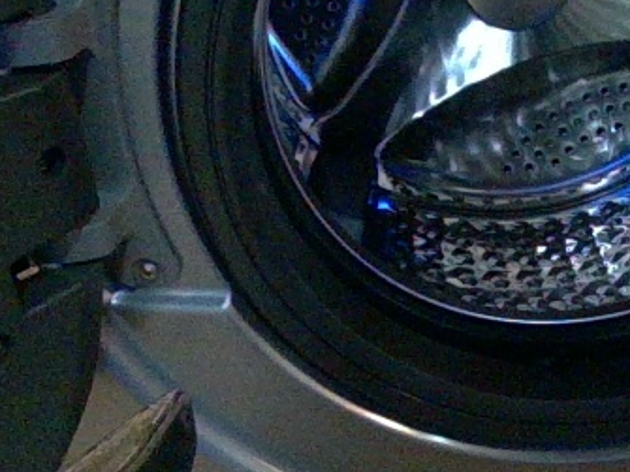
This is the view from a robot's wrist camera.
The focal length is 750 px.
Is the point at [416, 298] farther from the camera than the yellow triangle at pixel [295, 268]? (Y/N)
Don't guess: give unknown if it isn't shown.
unknown
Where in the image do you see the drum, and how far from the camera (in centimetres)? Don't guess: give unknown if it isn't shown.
[574, 138], 75.1 centimeters
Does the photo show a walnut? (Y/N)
N
